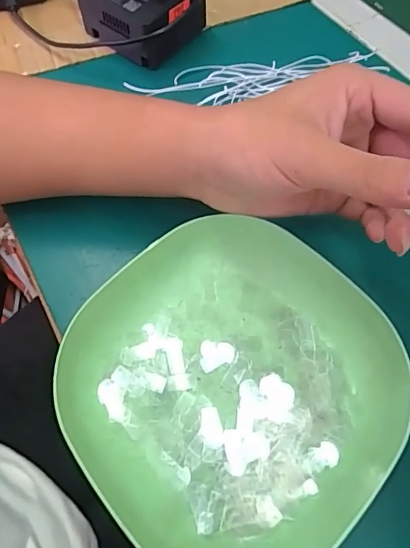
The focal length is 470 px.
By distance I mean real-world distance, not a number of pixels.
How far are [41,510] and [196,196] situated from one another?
0.285m

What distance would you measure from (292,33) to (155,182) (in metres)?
0.235

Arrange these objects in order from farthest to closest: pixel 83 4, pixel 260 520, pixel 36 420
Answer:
pixel 36 420 → pixel 83 4 → pixel 260 520

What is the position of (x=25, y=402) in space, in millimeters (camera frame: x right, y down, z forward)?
(-156, 106, 430)

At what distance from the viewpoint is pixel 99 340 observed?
24.1 centimetres

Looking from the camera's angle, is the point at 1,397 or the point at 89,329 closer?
the point at 89,329

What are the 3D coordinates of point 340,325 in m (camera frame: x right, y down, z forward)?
(0.069, 0.023, 0.247)

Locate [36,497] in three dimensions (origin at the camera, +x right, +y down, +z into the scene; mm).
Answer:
(-127, 163, 389)

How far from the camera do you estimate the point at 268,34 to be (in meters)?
0.374

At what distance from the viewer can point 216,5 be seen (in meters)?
0.369

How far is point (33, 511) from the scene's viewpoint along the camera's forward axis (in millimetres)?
389

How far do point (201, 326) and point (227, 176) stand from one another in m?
0.086

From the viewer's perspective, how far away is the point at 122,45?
1.037ft

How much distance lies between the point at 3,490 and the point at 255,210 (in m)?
0.302

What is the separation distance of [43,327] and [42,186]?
0.824ft

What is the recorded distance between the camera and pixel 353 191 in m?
0.177

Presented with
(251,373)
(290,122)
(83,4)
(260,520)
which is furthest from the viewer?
(83,4)

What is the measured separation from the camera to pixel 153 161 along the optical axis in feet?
0.735

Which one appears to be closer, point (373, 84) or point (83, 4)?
point (373, 84)

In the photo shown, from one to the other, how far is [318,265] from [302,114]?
83mm

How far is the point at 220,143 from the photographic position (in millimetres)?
199

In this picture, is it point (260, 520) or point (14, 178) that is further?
point (14, 178)

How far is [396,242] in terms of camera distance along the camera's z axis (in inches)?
7.98
